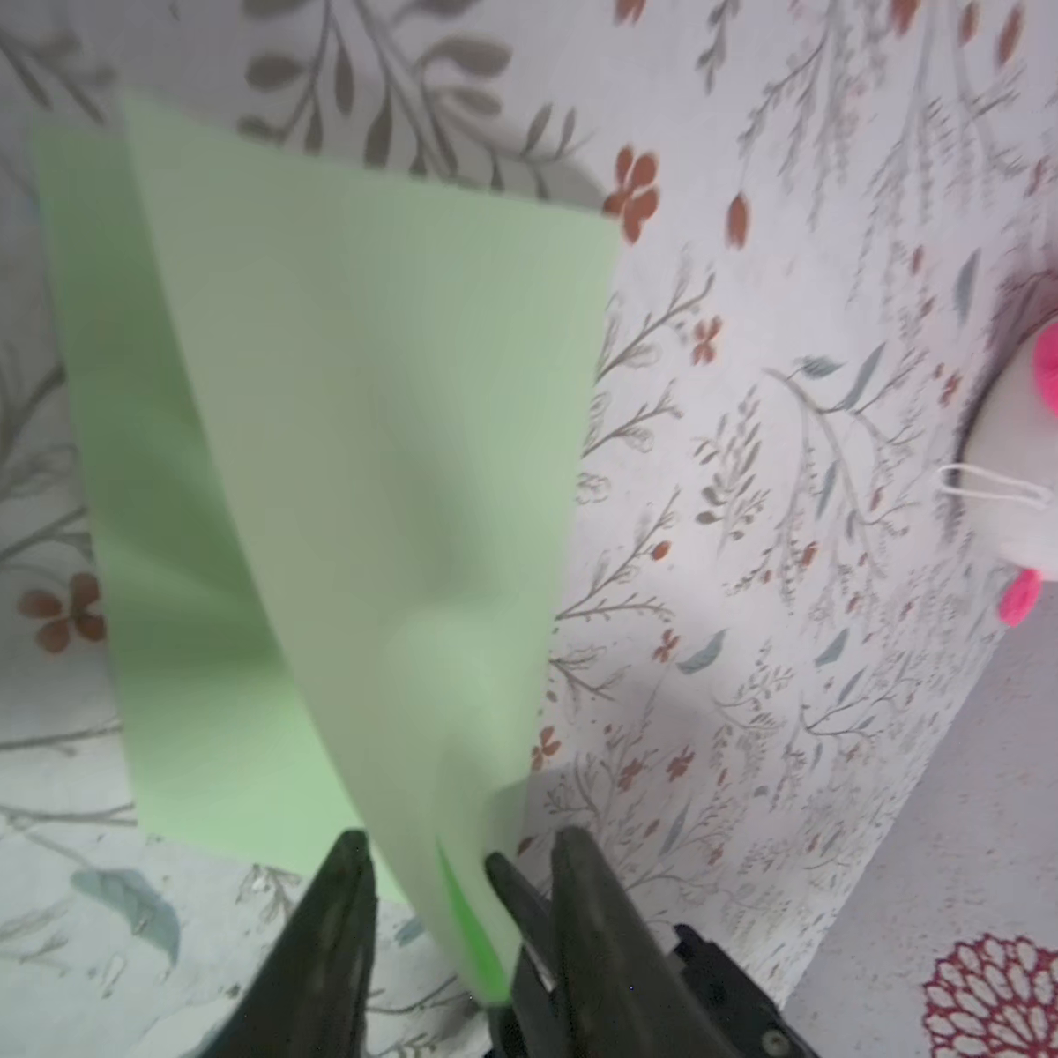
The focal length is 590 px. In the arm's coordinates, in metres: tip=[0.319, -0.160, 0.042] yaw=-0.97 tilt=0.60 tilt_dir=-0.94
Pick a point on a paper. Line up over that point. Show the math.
Paper: at (375, 314)
Where the gripper would land: (352, 706)
Offset right in the picture ~ 0.009 m
Offset up in the picture ~ 0.074 m
Picture right, in the arm's axes = (cos(yaw), sin(yaw)) = (cos(-0.97), sin(-0.97)) = (0.565, -0.825)
Picture up, in the arm's axes = (-sin(yaw), cos(yaw)) = (0.825, 0.565)
Move = offset right * picture right + offset up * picture up = 0.009 * (0.565, -0.825) + 0.074 * (0.825, 0.565) = (0.066, 0.034) m
Goal = tip + move = (0.319, -0.160) + (0.066, 0.034) = (0.385, -0.126) m
Length of the move = sqrt(0.066**2 + 0.034**2) = 0.074 m
Already lined up (within 0.02 m)? 0.074 >= 0.02, so no
